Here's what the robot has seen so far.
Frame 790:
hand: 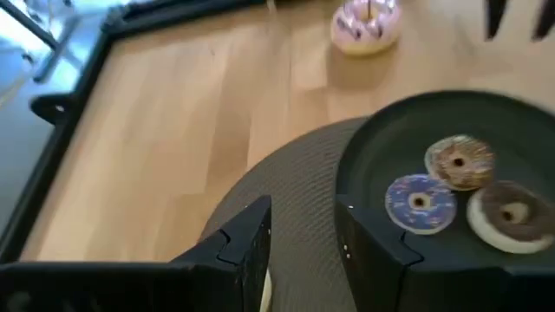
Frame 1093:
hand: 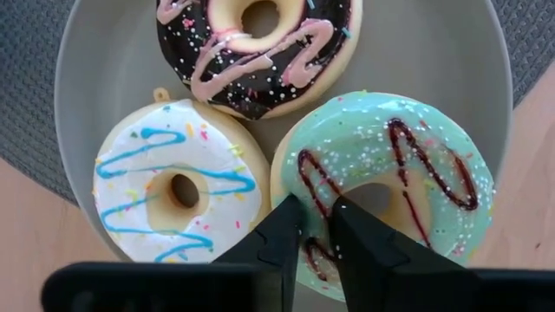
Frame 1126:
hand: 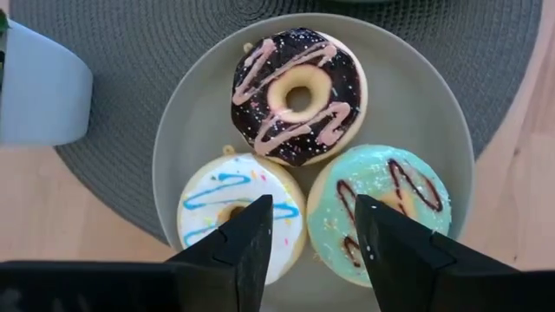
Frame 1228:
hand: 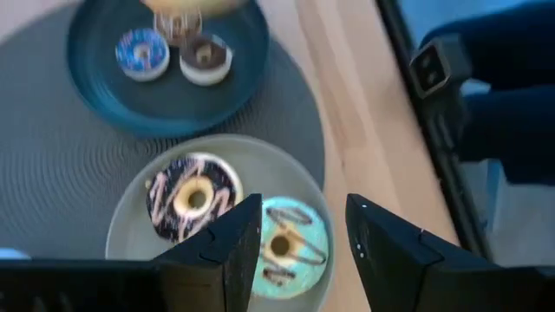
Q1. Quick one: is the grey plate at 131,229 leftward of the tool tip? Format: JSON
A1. {"estimate": true}

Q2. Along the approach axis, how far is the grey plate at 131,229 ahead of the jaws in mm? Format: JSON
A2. {"estimate_mm": 104}

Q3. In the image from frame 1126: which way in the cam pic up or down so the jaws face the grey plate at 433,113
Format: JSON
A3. {"estimate": "up"}

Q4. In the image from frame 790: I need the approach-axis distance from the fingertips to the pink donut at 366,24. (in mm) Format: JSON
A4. {"estimate_mm": 255}

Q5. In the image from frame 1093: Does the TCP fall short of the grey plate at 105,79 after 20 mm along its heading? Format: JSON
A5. {"estimate": true}

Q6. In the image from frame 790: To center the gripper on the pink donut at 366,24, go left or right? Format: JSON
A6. {"estimate": "right"}

